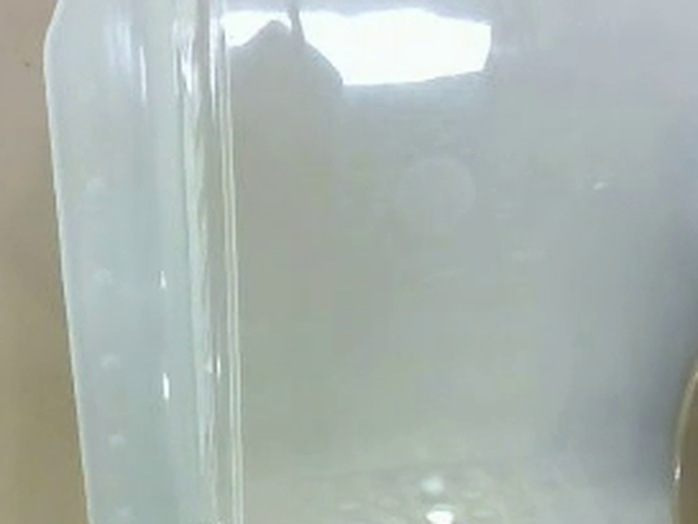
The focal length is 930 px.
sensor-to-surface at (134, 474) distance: 10.5 cm.
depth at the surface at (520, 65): 20.5 cm.
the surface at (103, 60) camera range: 9.4 cm.
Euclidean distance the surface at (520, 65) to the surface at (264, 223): 6.8 cm.
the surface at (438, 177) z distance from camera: 21.0 cm.
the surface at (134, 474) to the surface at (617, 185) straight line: 15.1 cm.
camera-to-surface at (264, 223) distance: 20.5 cm.
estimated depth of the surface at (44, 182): 19.5 cm.
